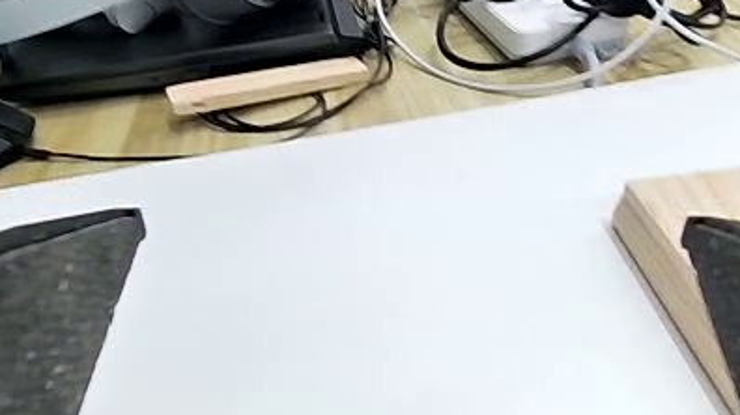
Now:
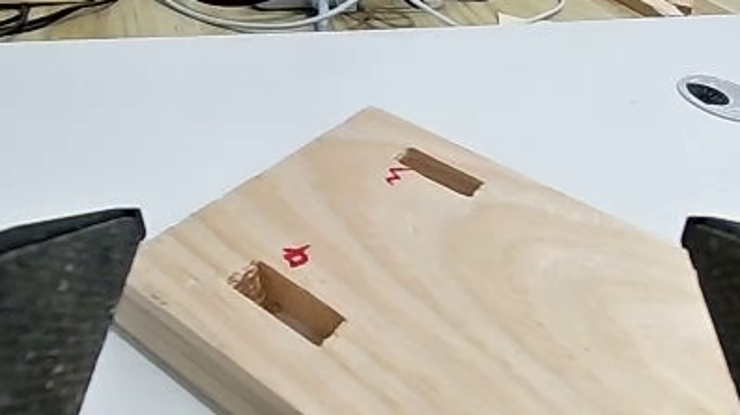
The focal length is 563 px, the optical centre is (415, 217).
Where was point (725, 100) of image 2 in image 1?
out of view
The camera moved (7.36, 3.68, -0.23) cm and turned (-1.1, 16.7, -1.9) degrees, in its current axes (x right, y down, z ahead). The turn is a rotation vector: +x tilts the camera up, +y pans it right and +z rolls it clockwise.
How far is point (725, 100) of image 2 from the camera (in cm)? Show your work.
In image 1: out of view, so can't triangulate
Depth by eye ≈ 38.8 cm
